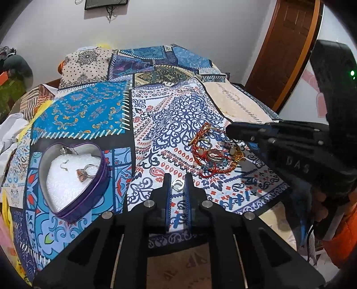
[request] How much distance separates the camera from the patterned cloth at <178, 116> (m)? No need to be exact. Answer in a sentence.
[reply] The camera is separated from the patterned cloth at <178, 116> by 0.19 metres.
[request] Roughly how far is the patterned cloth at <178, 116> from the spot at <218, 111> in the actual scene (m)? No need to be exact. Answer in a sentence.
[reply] The Euclidean distance from the patterned cloth at <178, 116> to the spot at <218, 111> measures 0.09 metres.
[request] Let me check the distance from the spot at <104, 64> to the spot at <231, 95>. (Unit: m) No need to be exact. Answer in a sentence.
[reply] Between the spot at <104, 64> and the spot at <231, 95>, the distance is 0.50 metres.
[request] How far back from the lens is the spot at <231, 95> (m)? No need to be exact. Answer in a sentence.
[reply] From the viewpoint of this photo, the spot at <231, 95> is 0.35 metres away.
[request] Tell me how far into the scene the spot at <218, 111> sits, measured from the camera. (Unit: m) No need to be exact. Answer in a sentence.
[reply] In this image, the depth of the spot at <218, 111> is roughly 0.24 metres.
